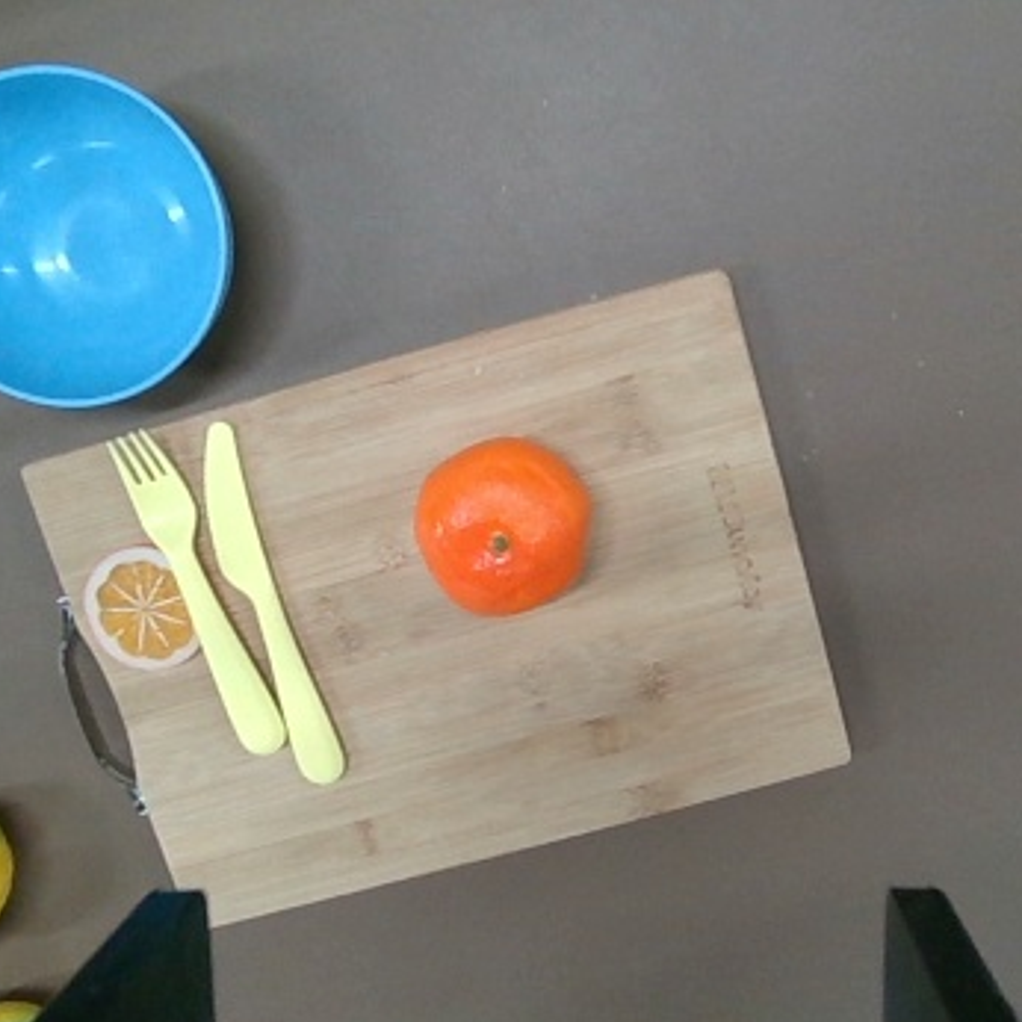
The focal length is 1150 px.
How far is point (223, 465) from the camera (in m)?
0.513
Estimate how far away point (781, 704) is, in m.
0.536
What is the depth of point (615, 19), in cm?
49.8
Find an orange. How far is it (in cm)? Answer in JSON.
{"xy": [506, 506], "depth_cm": 47.3}
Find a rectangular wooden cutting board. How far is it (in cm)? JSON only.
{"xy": [663, 689], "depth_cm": 53.5}
